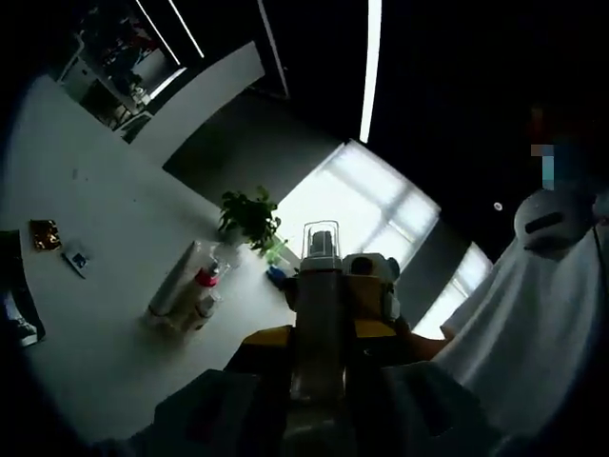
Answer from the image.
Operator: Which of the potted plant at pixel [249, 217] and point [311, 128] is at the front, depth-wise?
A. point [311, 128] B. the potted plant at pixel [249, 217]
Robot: B
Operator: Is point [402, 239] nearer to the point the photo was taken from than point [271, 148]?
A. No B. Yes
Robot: B
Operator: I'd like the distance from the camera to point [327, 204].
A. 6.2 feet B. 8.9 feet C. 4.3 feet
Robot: B
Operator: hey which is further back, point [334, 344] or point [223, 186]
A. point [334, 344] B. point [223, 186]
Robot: B
